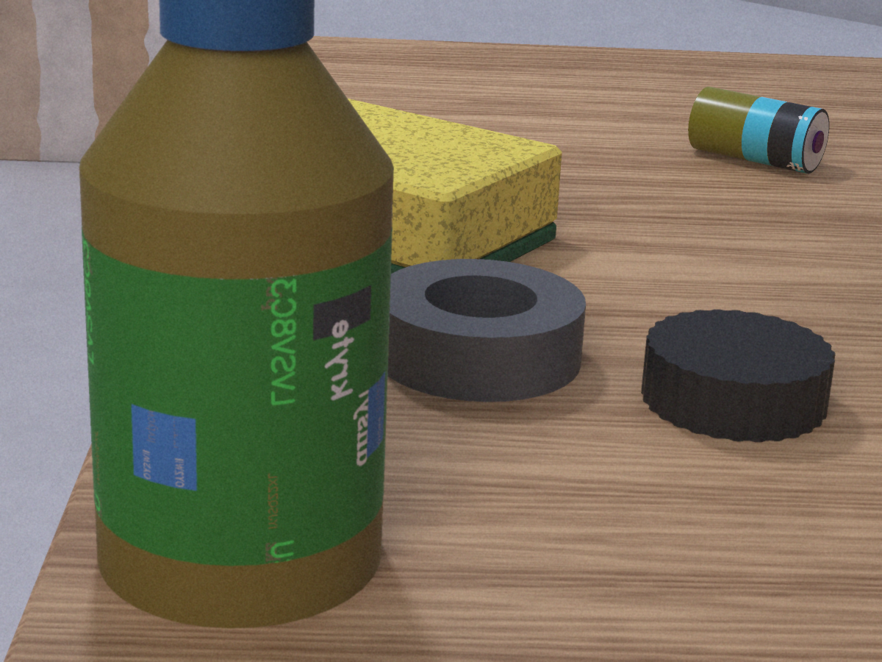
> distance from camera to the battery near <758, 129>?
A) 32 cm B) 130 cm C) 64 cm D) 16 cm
C
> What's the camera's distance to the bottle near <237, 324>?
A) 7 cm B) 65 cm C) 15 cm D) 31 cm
D
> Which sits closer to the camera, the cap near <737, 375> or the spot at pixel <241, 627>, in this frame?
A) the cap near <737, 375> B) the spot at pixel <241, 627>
B
